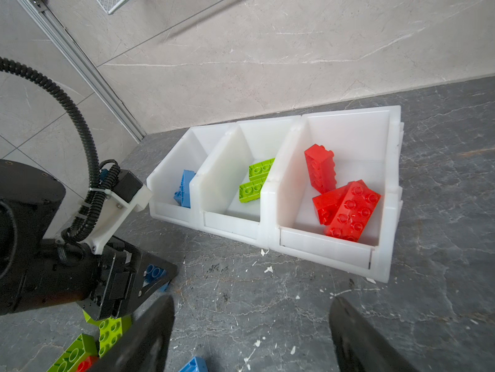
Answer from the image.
- How far does the lime green brick at pixel x=82, y=347 sit from the gripper fingertips?
- about 321 millimetres
